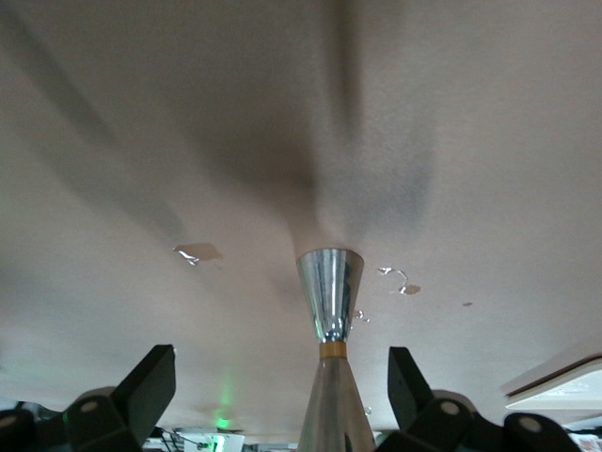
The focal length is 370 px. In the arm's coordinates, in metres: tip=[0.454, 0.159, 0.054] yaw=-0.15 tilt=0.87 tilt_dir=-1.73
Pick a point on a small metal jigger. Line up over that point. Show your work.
Small metal jigger: pixel (335, 424)
Spot straight below the gripper: (284, 243)
Gap right in the image ≈ 0.024 m
Gap up in the image ≈ -0.014 m
Image right, in the arm's axes = (cos(yaw), sin(yaw)) = (cos(-0.15), sin(-0.15)) = (0.989, -0.149)
Image up, in the arm's axes = (-sin(yaw), cos(yaw)) = (0.149, 0.989)
Move = gap right × image right + gap up × image up = 0.024 × (0.989, -0.149) + (-0.014) × (0.149, 0.989) = (0.022, -0.017) m
Goal = tip + move = (0.454, 0.159) + (0.022, -0.017) = (0.476, 0.142) m
Length of the move = √(0.022² + (-0.017)²) = 0.028 m
Lined up before the move (within 0.02 m)? 0.028 ≥ 0.02, so no
